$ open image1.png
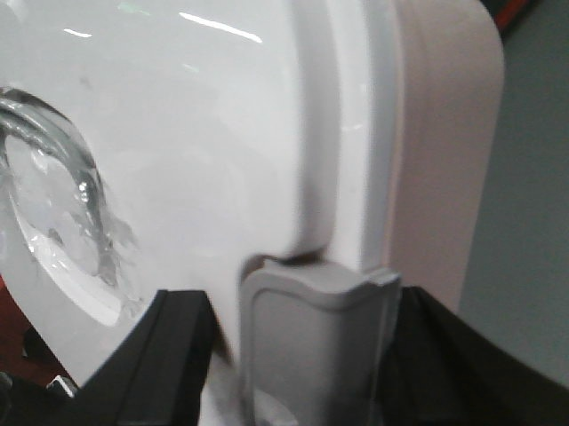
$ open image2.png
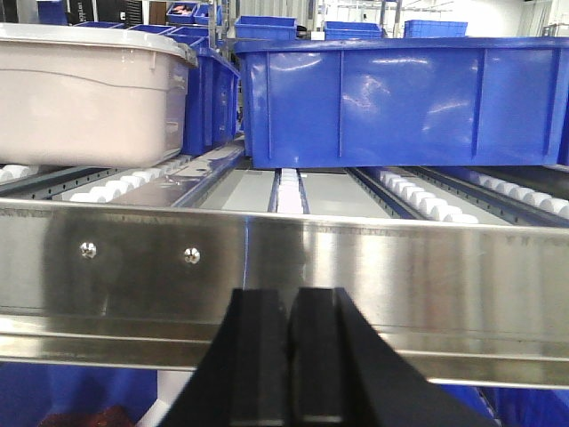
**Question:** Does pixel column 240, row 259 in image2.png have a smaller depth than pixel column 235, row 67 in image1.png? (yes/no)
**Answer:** no

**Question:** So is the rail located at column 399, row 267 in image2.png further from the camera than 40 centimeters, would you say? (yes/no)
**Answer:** no

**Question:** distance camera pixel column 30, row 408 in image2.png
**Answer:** 87 centimeters

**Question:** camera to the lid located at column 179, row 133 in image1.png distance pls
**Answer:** 10 centimeters

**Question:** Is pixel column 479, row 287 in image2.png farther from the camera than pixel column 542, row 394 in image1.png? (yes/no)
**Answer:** yes

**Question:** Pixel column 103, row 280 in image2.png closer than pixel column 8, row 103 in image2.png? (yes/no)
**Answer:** yes

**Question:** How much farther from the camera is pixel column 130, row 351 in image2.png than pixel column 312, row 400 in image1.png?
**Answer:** 15 centimeters

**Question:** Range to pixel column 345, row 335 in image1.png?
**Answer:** 8 centimeters

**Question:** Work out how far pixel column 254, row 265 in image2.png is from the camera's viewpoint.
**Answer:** 24 centimeters

